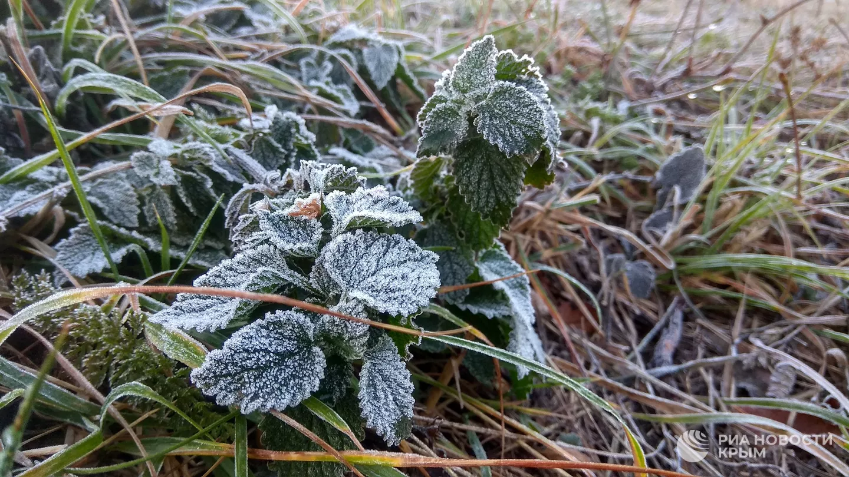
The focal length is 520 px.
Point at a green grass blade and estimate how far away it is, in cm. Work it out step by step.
Location: (553, 378)
Opposite edges: (423, 337), (644, 452)
Size in the image = √((644 - 423)² + (452 - 337)²) = 249 px
Physical size ≈ 8.2 cm
Depth = focal length × physical size / size in the image = 520 × 8.2 / 249 = 17.1 cm
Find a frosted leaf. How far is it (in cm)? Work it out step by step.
Location: (230, 277)
Opposite edges: (152, 321), (285, 263)
Size in the image = √((285 - 152)² + (321 - 263)²) = 145 px
Physical size ≈ 4.3 cm
Depth = focal length × physical size / size in the image = 520 × 4.3 / 145 = 15.4 cm
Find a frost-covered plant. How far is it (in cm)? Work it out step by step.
Location: (484, 182)
Opposite edges: (486, 36), (522, 375)
Size in the image = √((522 - 486)² + (375 - 36)²) = 341 px
Physical size ≈ 12.2 cm
Depth = focal length × physical size / size in the image = 520 × 12.2 / 341 = 18.6 cm
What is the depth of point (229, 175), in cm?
20.2
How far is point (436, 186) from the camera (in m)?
0.213
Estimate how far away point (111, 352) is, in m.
0.162
